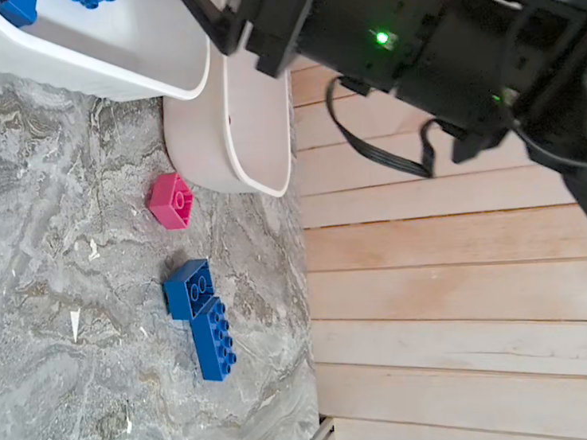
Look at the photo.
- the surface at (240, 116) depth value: 58 centimetres
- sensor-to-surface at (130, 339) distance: 38 centimetres
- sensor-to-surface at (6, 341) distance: 26 centimetres
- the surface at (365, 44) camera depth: 30 centimetres
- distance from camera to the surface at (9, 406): 26 centimetres
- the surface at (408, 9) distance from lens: 29 centimetres
